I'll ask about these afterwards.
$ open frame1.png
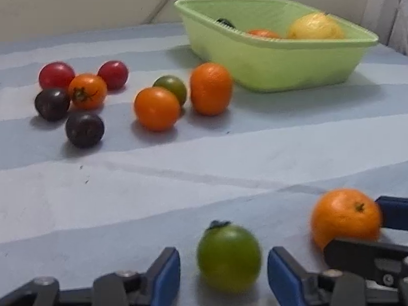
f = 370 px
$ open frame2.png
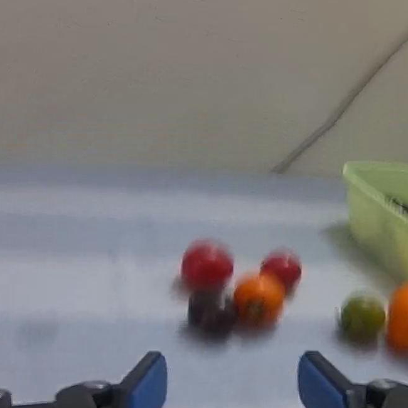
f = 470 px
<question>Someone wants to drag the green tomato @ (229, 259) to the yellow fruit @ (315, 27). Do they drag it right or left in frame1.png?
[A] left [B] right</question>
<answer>B</answer>
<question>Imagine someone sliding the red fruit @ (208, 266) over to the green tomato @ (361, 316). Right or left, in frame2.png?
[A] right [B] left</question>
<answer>A</answer>
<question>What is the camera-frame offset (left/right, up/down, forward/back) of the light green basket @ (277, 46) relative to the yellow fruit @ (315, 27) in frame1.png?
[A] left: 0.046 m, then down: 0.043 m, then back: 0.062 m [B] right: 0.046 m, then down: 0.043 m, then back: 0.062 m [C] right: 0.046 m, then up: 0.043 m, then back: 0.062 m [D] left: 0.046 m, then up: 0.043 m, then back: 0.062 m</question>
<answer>A</answer>
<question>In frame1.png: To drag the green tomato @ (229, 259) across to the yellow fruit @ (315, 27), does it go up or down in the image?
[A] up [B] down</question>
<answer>A</answer>
